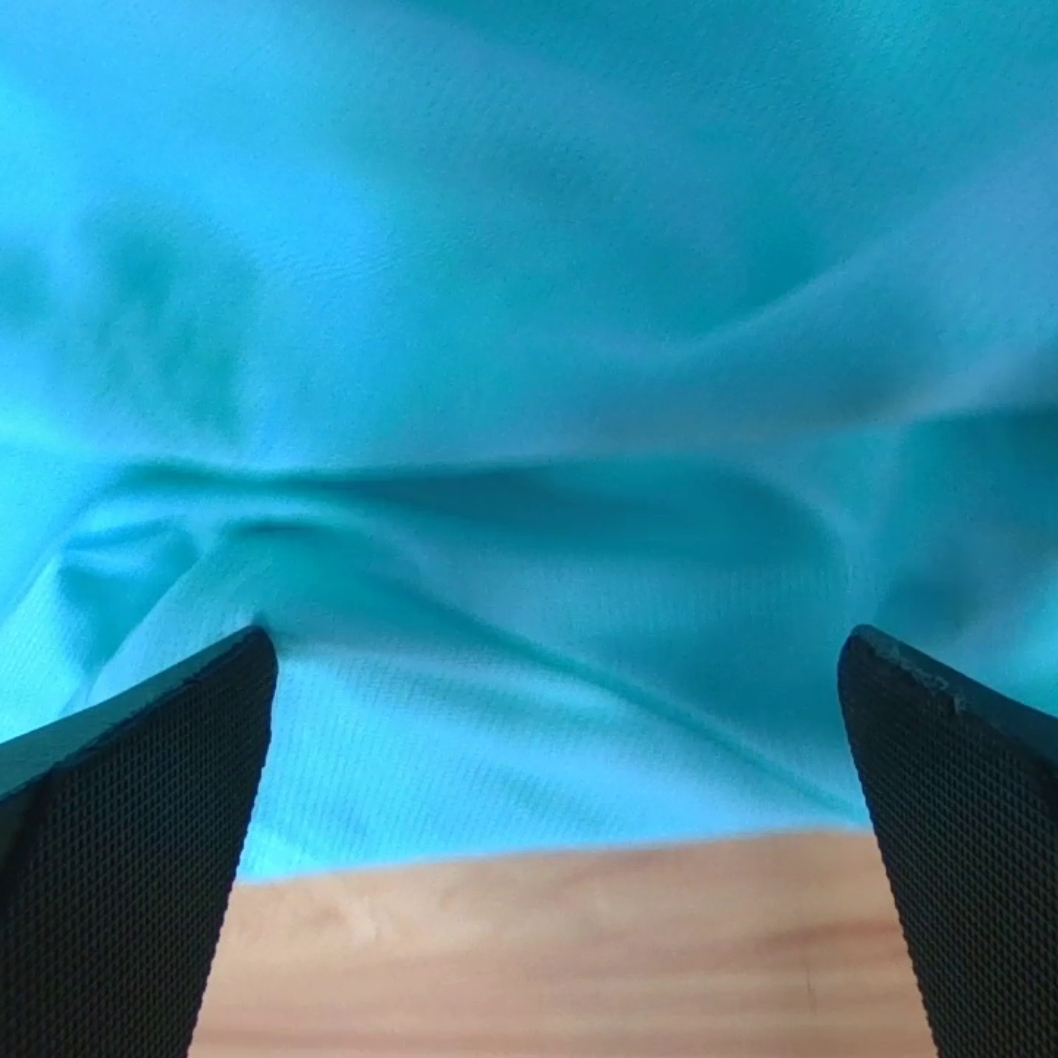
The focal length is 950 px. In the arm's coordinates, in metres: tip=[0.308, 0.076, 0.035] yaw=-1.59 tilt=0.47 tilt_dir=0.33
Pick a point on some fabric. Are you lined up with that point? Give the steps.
Fabric: pixel (554, 347)
Going straight down, the gripper lands at: (582, 576)
Error right in the picture ≈ -0.005 m
Error up in the picture ≈ 0.041 m
Picture right, in the arm's axes = (cos(yaw), sin(yaw)) = (cos(-1.59), sin(-1.59)) = (-0.019, -1.000)
Picture up, in the arm's axes = (-sin(yaw), cos(yaw)) = (1.000, -0.019)
Move = error right × picture right + error up × picture up = -0.005 × (-0.019, -1.000) + 0.041 × (1.000, -0.019) = (0.041, 0.004) m
New position = tip + move = (0.308, 0.076) + (0.041, 0.004) = (0.349, 0.080) m
Distance to move = √(0.041² + 0.004²) = 0.041 m
Lined up (within 0.02 m)? 0.041 ≥ 0.02, so no
